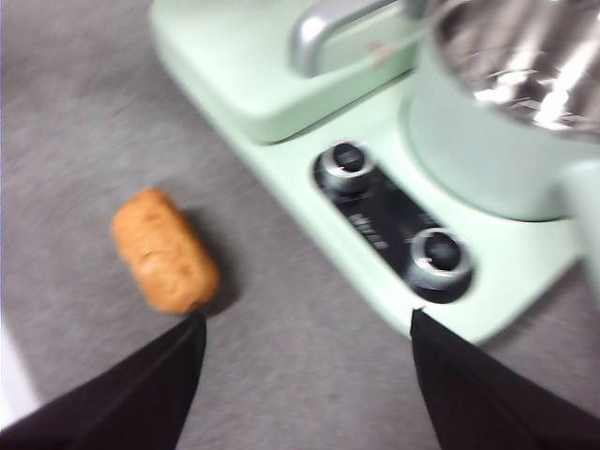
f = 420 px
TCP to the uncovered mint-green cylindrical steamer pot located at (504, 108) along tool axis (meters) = 0.127
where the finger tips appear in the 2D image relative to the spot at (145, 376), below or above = above
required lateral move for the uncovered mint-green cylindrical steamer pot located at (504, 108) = right
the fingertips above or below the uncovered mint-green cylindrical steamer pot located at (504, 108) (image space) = below
